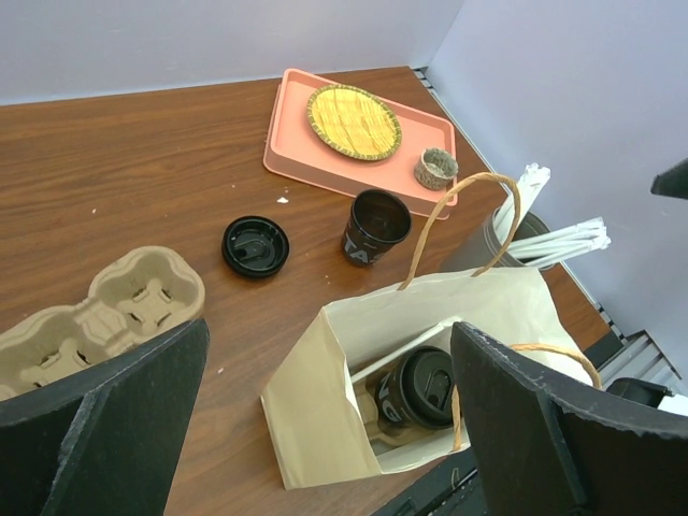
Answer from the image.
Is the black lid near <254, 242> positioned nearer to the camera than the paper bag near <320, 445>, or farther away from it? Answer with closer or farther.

farther

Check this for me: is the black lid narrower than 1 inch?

nope

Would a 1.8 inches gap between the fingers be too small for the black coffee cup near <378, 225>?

yep

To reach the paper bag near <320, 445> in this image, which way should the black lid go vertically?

down

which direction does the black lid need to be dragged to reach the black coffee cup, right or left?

right

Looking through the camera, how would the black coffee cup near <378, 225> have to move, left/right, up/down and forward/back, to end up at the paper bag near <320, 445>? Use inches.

left by 2.6 inches; down by 7.9 inches; back by 11.2 inches

